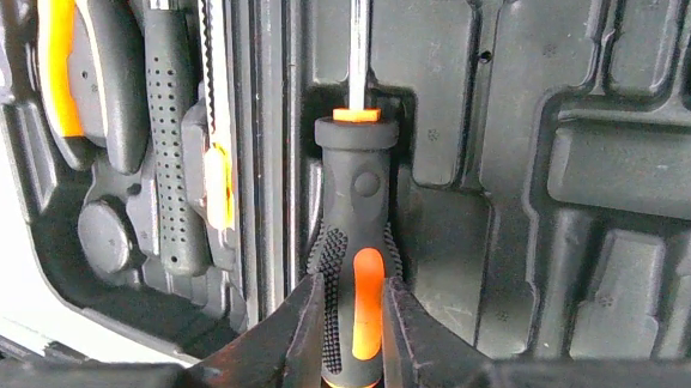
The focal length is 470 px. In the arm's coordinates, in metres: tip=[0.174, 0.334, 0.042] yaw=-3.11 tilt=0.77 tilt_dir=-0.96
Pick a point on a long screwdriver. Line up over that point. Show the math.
Long screwdriver: at (355, 252)
Spot straight below the gripper: (353, 286)
Error right in the image ≈ 0.001 m
Error up in the image ≈ 0.012 m
Image right, in the arm's axes = (cos(yaw), sin(yaw)) = (cos(-3.11), sin(-3.11)) = (-1.000, -0.032)
Image up, in the arm's axes = (-sin(yaw), cos(yaw)) = (0.032, -1.000)
Move = error right × image right + error up × image up = 0.001 × (-1.000, -0.032) + 0.012 × (0.032, -1.000) = (-0.001, -0.012) m
Goal = tip + move = (0.174, 0.334) + (-0.001, -0.012) = (0.173, 0.322) m
Length of the move = √((-0.001)² + (-0.012)²) = 0.012 m
Lined up to begin with (within 0.02 m)? 0.012 < 0.02, so yes
